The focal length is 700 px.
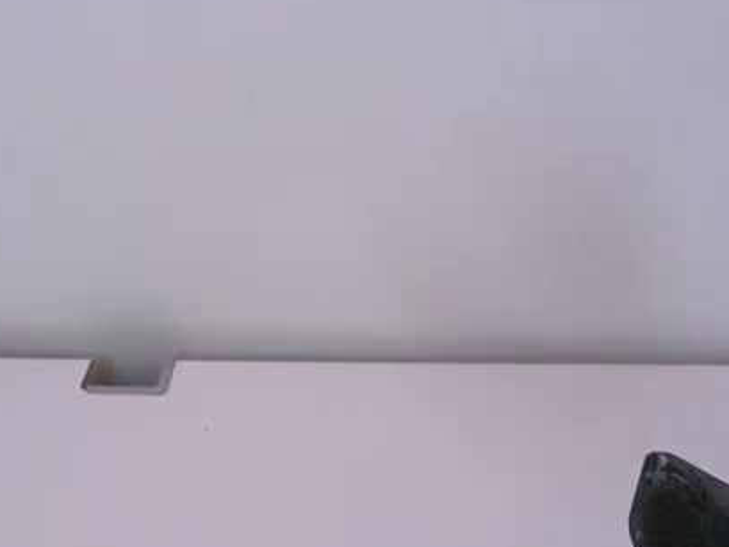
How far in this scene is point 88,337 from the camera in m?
0.526

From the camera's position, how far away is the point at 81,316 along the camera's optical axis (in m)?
0.513

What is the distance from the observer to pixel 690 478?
8.8 centimetres

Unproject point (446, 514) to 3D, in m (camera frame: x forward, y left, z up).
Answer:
(0.415, -0.046, -0.138)

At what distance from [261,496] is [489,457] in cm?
14.1

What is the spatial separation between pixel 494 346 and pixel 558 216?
0.376ft

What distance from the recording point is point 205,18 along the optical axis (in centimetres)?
36.6

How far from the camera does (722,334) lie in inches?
19.47

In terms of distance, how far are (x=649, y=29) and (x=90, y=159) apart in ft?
1.079

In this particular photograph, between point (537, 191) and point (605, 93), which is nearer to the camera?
point (605, 93)

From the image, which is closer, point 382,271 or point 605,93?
point 605,93

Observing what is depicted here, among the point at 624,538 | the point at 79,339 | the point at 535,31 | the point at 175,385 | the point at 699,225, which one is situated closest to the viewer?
the point at 535,31

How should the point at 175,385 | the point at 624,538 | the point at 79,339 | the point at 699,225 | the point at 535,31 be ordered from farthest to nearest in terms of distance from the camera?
the point at 79,339, the point at 175,385, the point at 699,225, the point at 624,538, the point at 535,31

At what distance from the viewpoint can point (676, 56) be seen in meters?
0.375

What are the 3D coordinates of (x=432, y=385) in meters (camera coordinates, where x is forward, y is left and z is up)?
(0.485, -0.044, -0.075)

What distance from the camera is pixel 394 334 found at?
1.664 feet

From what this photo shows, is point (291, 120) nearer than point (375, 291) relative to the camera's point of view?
Yes

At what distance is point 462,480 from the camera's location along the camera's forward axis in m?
0.431

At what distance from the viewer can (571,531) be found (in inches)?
16.00

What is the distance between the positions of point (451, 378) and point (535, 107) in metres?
0.192

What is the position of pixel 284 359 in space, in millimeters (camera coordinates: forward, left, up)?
(528, 61, -64)

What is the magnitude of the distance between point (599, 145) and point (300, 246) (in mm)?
192

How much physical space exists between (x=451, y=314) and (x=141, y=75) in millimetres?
258
